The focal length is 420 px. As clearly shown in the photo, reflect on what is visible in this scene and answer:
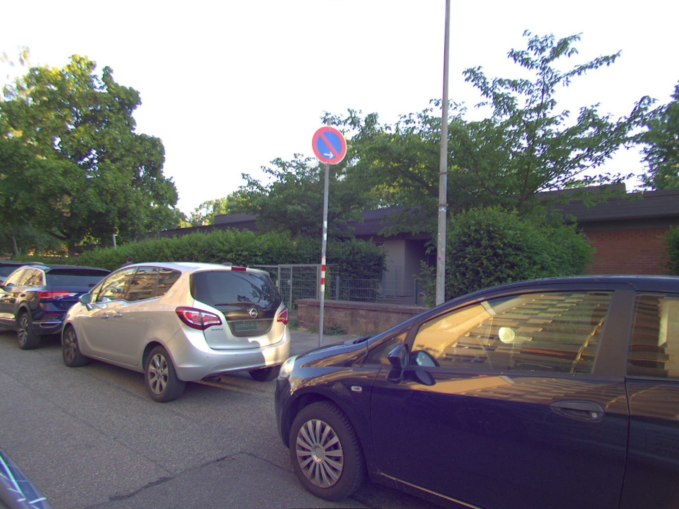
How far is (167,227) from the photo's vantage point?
2656cm

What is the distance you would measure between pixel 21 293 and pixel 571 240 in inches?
428

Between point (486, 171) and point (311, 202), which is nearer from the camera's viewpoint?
point (486, 171)

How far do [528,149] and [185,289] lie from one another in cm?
854

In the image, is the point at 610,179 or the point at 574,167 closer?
the point at 574,167

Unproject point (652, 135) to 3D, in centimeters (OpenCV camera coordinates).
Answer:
(697, -259, 945)

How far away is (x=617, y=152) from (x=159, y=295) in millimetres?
11177

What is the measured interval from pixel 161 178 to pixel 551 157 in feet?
86.0

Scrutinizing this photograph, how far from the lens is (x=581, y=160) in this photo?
9261 millimetres

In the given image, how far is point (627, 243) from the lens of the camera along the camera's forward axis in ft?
48.0

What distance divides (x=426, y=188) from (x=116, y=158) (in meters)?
17.8

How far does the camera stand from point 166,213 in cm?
2537

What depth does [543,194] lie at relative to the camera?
36.7 ft

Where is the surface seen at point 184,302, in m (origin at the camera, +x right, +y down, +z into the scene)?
(-1.71, 0.52, 4.66)

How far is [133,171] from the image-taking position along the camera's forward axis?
22.9m

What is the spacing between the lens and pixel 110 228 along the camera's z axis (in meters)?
23.7

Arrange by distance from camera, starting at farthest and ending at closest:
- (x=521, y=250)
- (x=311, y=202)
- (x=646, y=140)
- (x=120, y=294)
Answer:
(x=311, y=202), (x=646, y=140), (x=521, y=250), (x=120, y=294)

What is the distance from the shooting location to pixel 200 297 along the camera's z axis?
4.72 meters

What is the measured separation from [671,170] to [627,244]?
109 ft

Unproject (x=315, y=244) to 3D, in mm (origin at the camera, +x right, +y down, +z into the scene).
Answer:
(-859, -338, 14777)

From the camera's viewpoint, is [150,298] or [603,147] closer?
[150,298]

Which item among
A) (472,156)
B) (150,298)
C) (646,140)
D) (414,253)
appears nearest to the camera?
(150,298)

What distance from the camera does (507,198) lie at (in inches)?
396
